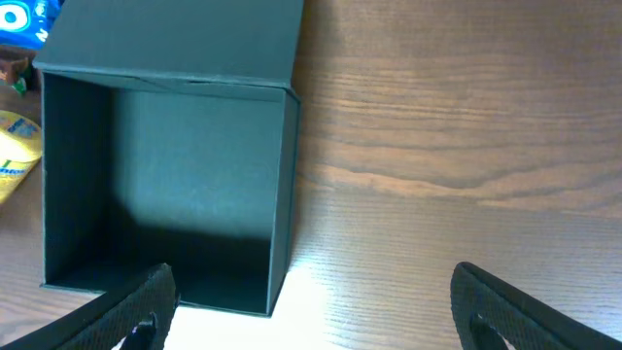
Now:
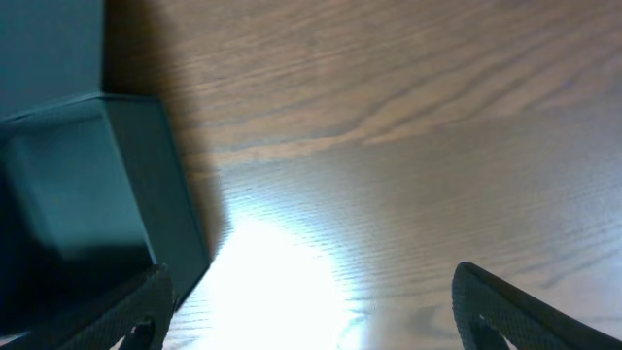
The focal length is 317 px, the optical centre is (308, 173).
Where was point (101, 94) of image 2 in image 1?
[288, 87]
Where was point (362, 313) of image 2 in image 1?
out of view
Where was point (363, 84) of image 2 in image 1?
[497, 149]
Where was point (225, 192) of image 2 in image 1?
[329, 208]
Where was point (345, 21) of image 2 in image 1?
[500, 88]
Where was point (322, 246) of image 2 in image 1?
[403, 288]
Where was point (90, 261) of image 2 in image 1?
[163, 233]
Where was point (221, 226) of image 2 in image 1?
[311, 239]
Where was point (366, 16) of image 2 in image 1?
[521, 90]
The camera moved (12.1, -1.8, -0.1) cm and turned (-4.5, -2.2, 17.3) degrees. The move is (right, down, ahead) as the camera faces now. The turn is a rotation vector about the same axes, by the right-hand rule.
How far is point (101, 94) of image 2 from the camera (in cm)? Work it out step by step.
Same point in image 1: (288, 87)
Lens distortion: small
Corrected for the turn = (288, 87) rotated by (4.5, 2.2, -17.3) degrees = (271, 69)
Disparity in x = 271 - 101 = 170 px
Pixels from centre = 271 - 308 = -37 px
Depth = (focal length · move right - pixels from centre · move ahead) / disparity = (317 · 12.1 - (-37) · (-0.1)) / 170 = (3835.7 - 3.7) / 170 = 3832 / 170 = 22.5 cm
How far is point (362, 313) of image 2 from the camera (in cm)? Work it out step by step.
Same point in image 1: out of view, so can't triangulate
Depth ≈ 33.5 cm
